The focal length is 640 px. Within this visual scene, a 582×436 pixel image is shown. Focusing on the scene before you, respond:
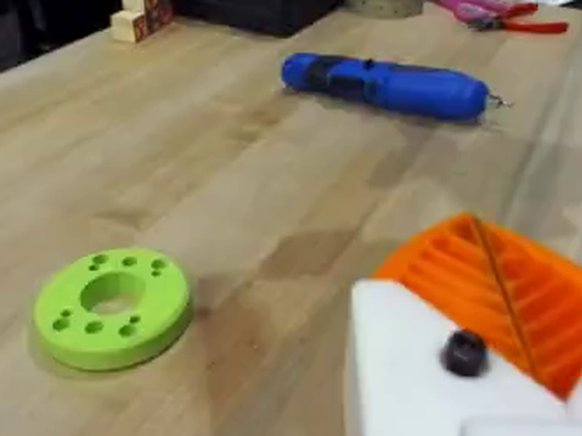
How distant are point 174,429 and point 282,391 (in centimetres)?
5.9

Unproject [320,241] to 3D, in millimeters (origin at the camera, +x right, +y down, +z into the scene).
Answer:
(22, 17, 456)

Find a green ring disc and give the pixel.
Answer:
[113,306]

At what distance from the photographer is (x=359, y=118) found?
0.609 m

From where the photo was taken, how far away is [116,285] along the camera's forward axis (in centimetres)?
40.6

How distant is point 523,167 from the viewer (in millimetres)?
537

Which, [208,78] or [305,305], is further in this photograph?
[208,78]

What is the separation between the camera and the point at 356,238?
18.09 inches

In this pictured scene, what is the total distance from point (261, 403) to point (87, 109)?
15.47 inches

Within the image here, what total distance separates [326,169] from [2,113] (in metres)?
0.322

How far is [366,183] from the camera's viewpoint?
1.697 feet

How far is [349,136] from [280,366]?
27.5cm

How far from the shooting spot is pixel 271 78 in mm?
686

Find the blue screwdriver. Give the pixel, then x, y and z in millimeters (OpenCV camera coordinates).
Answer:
(384,87), at (89, -125, 601)

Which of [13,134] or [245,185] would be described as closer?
[245,185]

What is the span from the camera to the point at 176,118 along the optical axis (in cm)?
61.1

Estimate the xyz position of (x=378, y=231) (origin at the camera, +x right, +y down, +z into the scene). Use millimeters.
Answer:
(65, 10, 467)

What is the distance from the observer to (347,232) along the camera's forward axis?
46.5 cm

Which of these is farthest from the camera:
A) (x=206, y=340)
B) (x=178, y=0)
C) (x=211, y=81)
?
(x=178, y=0)
